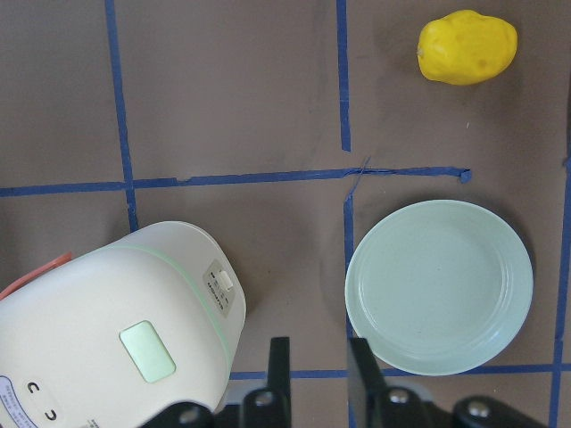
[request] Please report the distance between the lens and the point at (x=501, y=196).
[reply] 17.7 inches
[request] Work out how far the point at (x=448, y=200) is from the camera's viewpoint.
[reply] 17.1 inches
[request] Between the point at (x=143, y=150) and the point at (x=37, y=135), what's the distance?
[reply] 4.8 inches
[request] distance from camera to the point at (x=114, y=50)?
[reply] 17.4 inches
